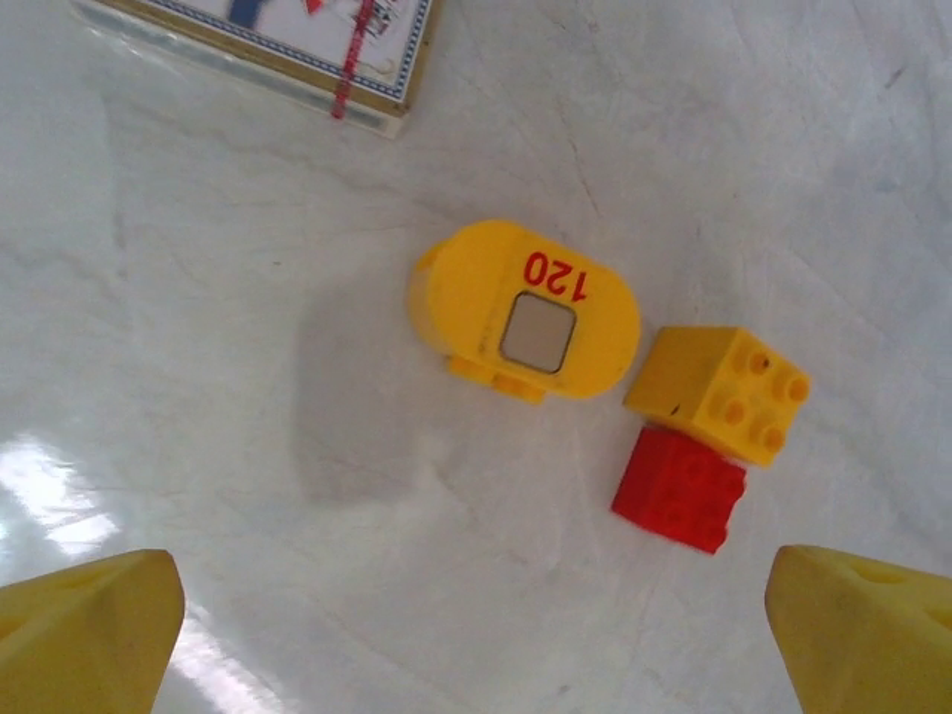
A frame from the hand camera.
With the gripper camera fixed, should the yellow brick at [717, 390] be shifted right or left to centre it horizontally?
Left
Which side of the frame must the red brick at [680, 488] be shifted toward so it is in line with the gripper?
Left
